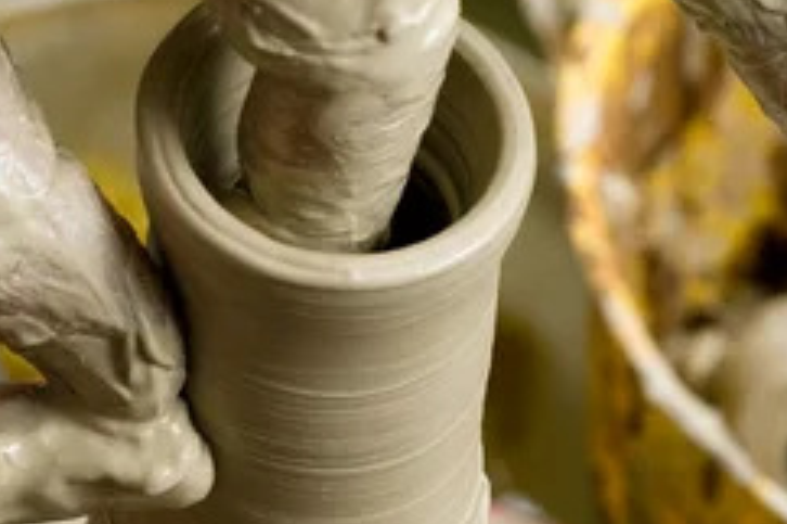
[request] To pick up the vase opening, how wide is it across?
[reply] It measures about 45 millimetres.
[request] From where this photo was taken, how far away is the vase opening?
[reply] It's 398 millimetres away.
